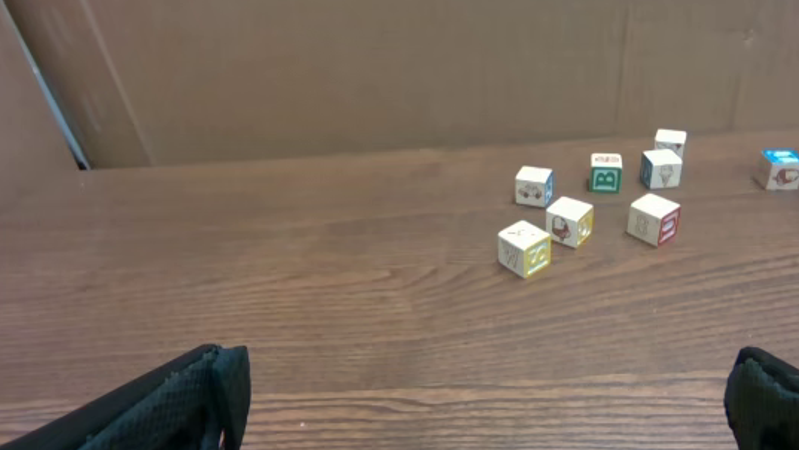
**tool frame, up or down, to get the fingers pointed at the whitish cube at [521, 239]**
Shift down.

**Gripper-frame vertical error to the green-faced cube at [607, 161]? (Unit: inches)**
Shift 4.2 in down.

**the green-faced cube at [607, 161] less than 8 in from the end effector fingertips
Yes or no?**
No

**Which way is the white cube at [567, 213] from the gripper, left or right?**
Right!

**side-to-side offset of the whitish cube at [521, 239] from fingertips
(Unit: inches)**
My estimate is 1.6 in right.

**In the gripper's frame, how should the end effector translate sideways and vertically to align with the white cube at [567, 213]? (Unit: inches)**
It's 3.3 in right and 4.6 in down in the gripper's frame.

